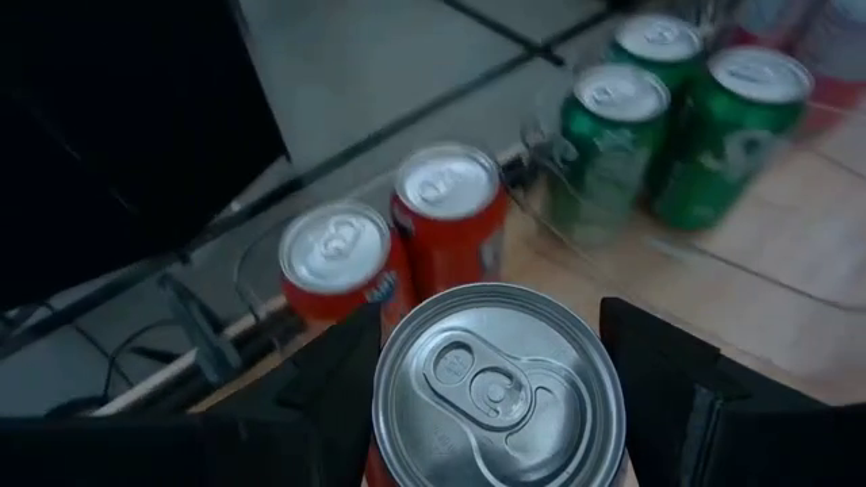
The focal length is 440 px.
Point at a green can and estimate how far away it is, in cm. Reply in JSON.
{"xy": [750, 94], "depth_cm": 25.7}
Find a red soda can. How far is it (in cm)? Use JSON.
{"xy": [831, 46], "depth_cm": 34.6}
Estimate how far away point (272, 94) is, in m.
1.948
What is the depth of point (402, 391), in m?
0.085
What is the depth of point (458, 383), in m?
0.084
